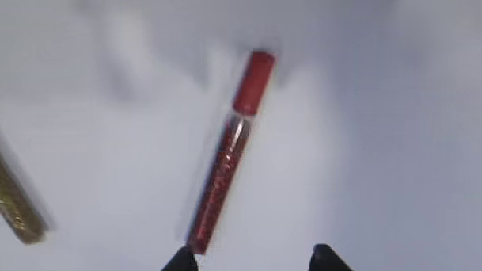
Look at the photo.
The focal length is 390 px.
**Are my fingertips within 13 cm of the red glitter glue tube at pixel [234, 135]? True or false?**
True.

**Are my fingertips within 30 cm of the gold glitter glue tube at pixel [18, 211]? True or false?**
True.

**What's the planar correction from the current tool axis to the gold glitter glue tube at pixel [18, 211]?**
Left: 13.5 cm; down: 4.2 cm.

